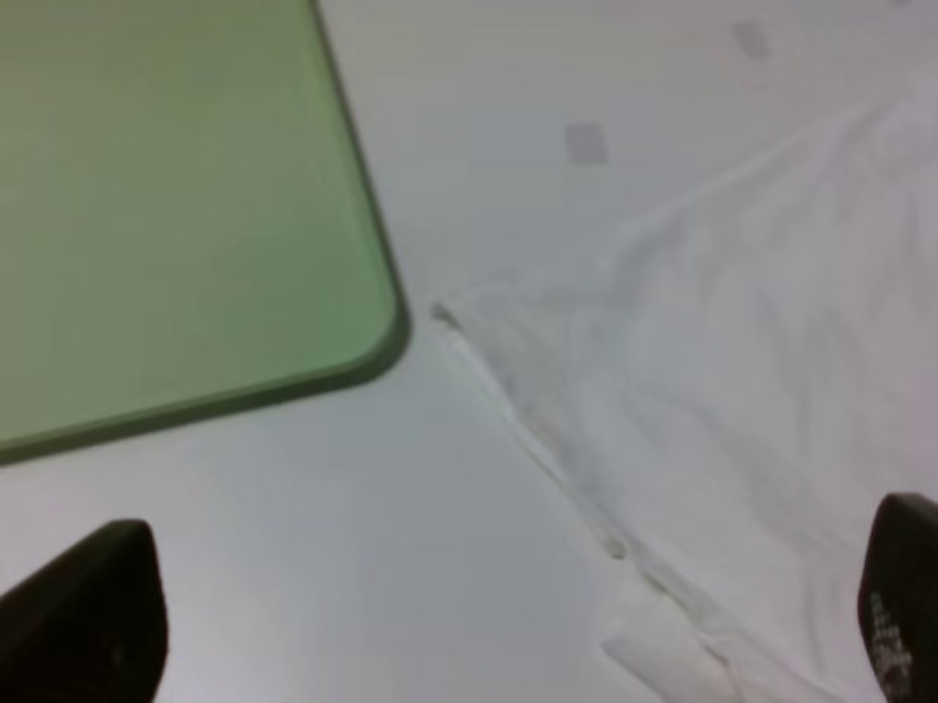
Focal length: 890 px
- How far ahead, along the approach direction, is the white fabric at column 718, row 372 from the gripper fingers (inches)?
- Roughly 10.1in ahead of the tips.
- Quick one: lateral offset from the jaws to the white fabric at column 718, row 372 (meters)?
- Roughly 0.105m right for the white fabric at column 718, row 372.
